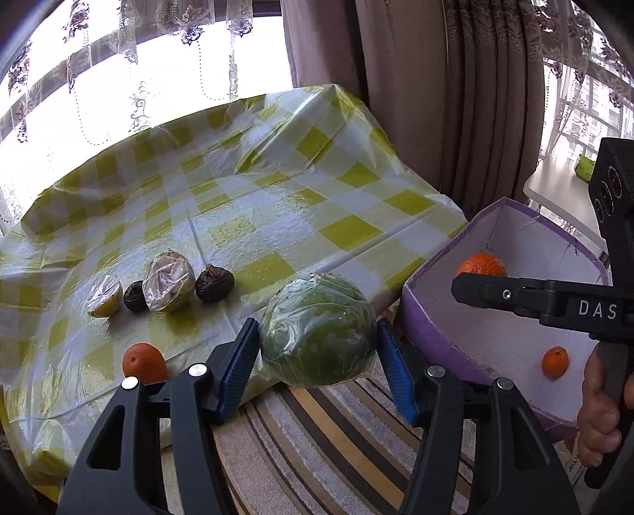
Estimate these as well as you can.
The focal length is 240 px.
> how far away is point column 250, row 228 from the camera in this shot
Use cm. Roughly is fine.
The depth is 31 cm.
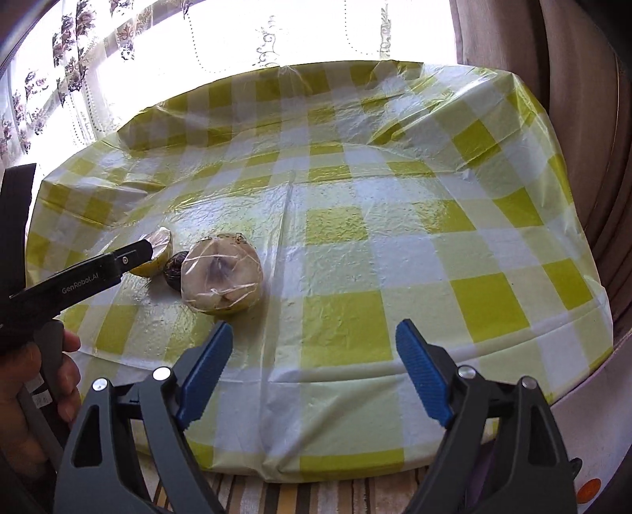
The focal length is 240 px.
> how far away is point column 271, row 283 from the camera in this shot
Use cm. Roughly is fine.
The depth is 19 cm.
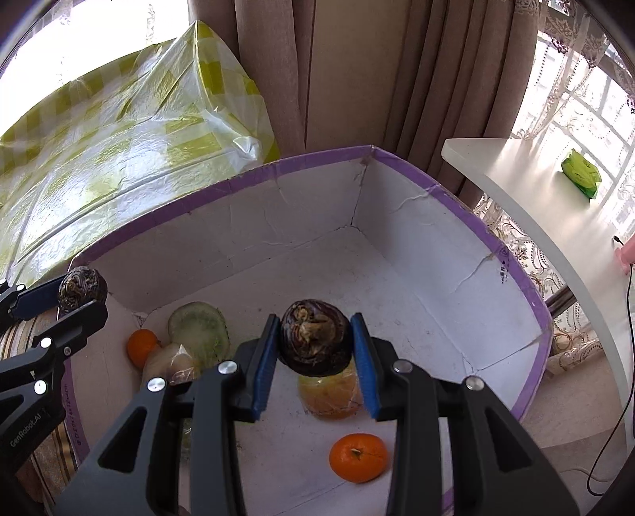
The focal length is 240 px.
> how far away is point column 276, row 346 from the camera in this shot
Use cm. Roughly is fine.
The depth is 10 cm.
